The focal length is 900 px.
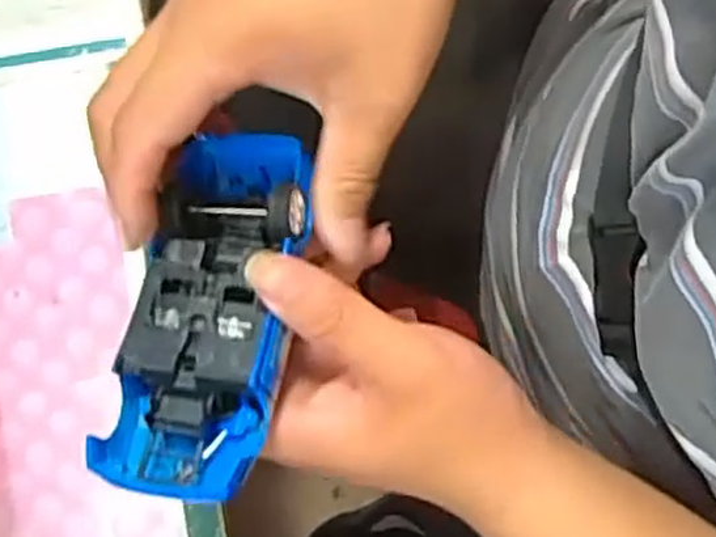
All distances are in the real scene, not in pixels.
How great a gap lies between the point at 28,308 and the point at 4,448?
0.062 m

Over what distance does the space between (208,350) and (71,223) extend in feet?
0.476

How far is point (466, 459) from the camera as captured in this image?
305mm

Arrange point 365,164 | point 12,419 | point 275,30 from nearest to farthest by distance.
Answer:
point 275,30, point 365,164, point 12,419

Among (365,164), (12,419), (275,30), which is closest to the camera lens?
(275,30)

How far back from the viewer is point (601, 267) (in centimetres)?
36.3

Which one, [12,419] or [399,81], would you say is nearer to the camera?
[399,81]

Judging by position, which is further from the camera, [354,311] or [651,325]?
[651,325]

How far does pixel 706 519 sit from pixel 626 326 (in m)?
0.080

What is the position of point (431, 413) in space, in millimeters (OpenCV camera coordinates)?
(24, 48, 299)

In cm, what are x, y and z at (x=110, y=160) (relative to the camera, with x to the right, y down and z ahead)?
(-8.3, -3.6, 30.0)

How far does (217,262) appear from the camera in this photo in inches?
12.65

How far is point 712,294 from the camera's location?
0.978 feet

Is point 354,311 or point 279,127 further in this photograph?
point 279,127

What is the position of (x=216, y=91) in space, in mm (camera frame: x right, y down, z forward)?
(-45, -56, 284)

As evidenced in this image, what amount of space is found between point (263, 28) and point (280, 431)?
0.439 feet

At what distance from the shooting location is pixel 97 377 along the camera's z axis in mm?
392

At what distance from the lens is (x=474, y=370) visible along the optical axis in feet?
1.007

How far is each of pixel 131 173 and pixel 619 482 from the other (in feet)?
0.691

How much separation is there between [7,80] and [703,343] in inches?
12.60

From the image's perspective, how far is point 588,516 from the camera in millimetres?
314

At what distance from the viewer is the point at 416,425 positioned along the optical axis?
0.299m

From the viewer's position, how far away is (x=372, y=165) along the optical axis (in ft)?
1.011
